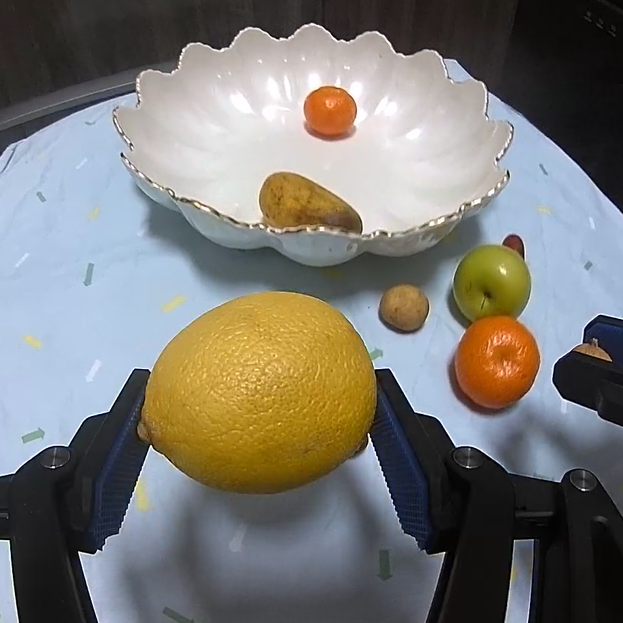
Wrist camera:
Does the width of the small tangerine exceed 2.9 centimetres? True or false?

True

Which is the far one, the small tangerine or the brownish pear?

small tangerine

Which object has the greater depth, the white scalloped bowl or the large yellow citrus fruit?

white scalloped bowl

